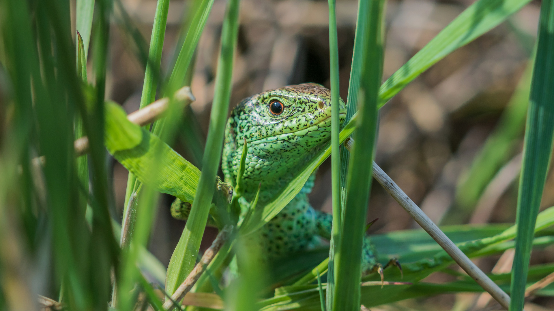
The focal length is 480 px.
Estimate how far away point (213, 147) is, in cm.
4.7
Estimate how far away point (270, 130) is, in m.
0.080
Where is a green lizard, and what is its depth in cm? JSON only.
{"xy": [277, 161], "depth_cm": 8.0}
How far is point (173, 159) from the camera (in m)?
0.053
